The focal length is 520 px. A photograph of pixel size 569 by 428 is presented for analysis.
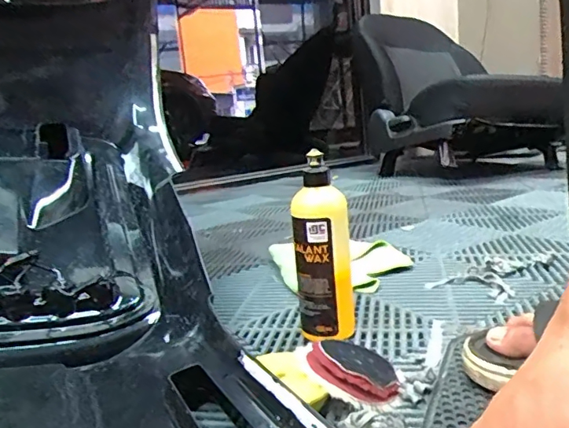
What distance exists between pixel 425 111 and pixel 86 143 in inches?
40.25

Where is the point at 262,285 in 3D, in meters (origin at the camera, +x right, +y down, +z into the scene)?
(-0.035, 0.110, 0.802)

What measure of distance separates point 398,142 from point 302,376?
1.27 meters

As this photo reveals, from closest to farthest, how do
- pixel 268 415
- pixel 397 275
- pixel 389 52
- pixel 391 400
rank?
pixel 268 415, pixel 391 400, pixel 397 275, pixel 389 52

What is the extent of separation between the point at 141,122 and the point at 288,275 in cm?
36.9

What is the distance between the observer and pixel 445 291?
2.306ft

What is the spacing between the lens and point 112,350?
0.57 metres

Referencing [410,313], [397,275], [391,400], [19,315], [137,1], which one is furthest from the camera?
[137,1]

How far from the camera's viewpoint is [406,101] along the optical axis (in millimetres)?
1871

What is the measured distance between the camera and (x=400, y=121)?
1.73 meters

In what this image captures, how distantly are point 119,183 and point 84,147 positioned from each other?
97 millimetres

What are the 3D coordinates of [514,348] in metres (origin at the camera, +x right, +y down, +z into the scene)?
(0.204, 0.120, 0.461)

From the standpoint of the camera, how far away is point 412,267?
0.80 metres

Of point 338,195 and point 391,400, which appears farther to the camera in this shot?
point 338,195

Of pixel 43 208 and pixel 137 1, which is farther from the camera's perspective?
pixel 137 1

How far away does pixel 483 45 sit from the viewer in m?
2.23

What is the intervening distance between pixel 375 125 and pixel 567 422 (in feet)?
5.22

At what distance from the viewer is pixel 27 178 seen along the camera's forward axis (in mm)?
781

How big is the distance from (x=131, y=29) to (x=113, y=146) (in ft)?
1.26

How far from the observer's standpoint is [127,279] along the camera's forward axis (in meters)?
0.65

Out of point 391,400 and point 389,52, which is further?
point 389,52

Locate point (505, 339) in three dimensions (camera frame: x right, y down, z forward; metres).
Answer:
(0.201, 0.114, 0.472)

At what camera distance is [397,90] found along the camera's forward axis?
1.87 m
